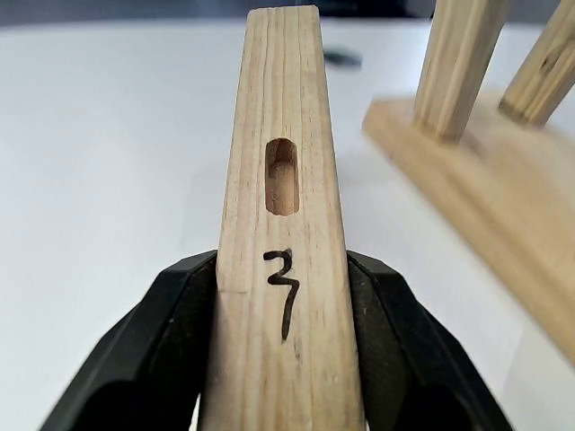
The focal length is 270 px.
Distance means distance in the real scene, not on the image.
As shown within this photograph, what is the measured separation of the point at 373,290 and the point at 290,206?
0.158 ft

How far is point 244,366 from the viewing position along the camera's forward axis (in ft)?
0.229

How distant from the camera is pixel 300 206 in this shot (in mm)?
93

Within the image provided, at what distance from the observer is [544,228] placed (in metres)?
0.159

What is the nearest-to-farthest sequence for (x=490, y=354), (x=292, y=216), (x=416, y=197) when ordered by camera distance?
(x=292, y=216) < (x=490, y=354) < (x=416, y=197)

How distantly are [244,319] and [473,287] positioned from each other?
152 mm

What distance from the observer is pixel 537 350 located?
0.469 ft

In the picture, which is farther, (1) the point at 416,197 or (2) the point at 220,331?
(1) the point at 416,197

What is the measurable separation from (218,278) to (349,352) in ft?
0.138

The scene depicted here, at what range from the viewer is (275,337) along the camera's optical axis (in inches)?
2.88

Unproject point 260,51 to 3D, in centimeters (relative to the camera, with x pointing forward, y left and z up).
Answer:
(13.5, 1.4, 9.1)

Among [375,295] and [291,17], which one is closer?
[375,295]

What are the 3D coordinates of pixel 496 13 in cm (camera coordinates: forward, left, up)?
(15.1, -11.7, 12.4)

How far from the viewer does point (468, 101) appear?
19.1cm

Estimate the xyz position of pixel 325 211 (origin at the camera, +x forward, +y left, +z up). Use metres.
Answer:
(0.092, -0.013, 0.008)

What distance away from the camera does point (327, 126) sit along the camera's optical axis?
0.112 m

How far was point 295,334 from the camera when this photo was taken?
0.073 metres

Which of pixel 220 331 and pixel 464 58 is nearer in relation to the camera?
pixel 220 331

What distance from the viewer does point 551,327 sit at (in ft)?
0.474

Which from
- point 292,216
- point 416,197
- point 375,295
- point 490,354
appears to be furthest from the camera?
point 416,197

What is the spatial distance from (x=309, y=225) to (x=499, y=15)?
0.177 m

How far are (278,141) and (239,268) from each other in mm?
56

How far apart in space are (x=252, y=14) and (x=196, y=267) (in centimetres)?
15.0
